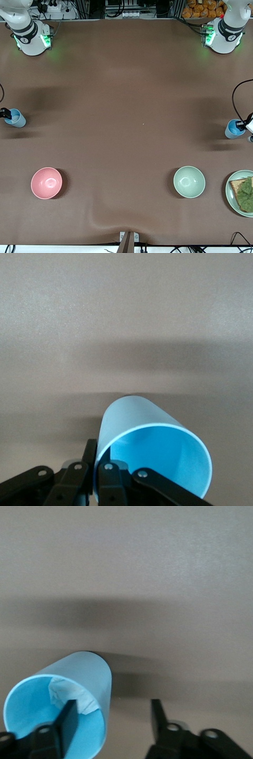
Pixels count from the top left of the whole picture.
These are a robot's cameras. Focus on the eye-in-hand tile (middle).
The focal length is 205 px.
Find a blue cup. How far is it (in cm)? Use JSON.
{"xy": [152, 445], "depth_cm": 20.2}
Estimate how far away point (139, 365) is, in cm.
20.8
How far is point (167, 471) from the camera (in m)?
0.168
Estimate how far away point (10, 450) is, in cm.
23.1
